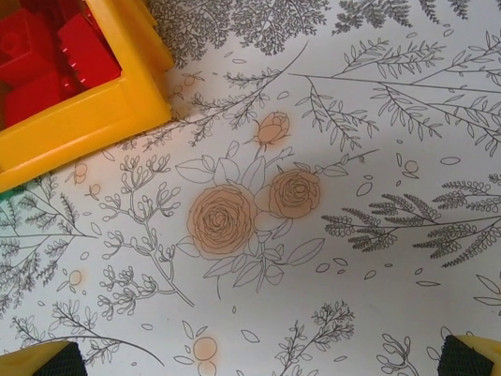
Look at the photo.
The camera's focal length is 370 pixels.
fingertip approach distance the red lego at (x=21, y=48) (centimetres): 16.3
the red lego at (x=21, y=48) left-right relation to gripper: left
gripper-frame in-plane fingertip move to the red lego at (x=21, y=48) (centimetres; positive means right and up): (-13.7, 7.1)
